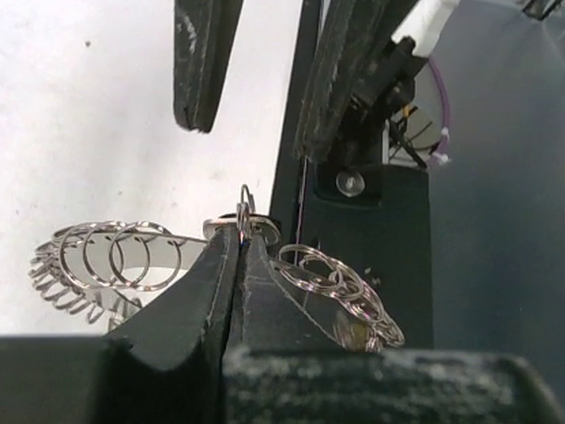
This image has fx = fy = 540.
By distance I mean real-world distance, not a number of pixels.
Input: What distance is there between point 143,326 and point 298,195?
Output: 0.475 m or so.
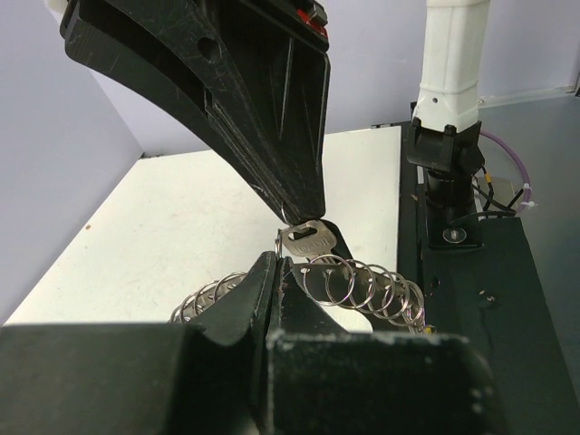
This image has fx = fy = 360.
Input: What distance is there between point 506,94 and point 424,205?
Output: 0.335 m or so.
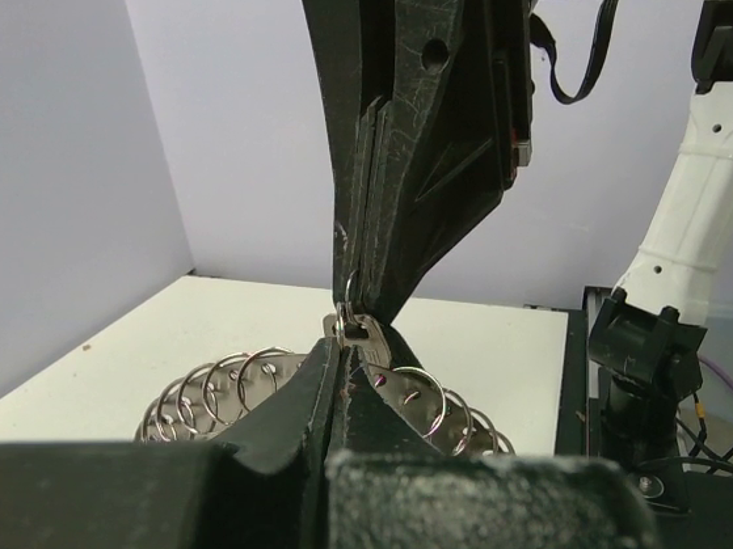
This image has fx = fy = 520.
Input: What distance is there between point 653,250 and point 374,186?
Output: 0.369 m or so.
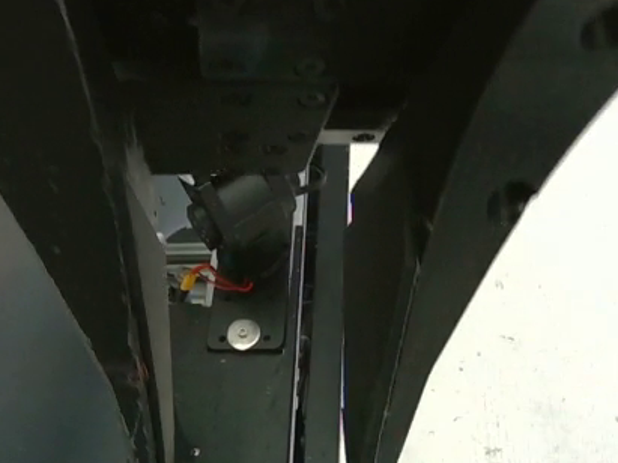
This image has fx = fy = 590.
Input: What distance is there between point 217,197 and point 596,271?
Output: 0.325 m or so.
